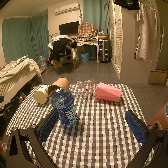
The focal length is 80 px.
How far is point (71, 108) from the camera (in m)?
0.211
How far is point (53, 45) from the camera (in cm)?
138.1
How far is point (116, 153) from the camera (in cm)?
14.8
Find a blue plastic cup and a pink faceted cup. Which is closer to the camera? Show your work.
Blue plastic cup: at (64, 106), depth ~ 18.9 cm
Pink faceted cup: at (108, 93), depth ~ 29.2 cm
Compare the depths: 18.9 < 29.2
Answer: blue plastic cup
